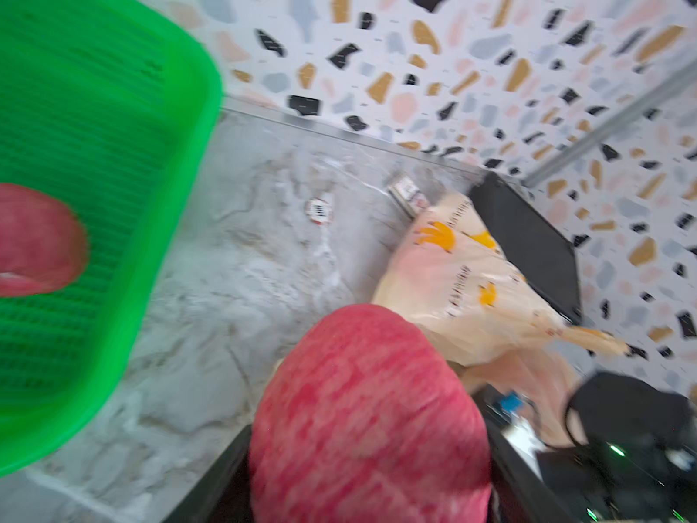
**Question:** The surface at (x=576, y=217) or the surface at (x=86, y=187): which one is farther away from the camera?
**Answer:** the surface at (x=576, y=217)

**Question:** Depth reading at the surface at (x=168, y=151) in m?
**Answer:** 0.364 m

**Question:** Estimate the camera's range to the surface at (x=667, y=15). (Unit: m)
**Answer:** 0.448 m

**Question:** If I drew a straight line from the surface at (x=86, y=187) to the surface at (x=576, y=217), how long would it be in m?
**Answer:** 0.942 m

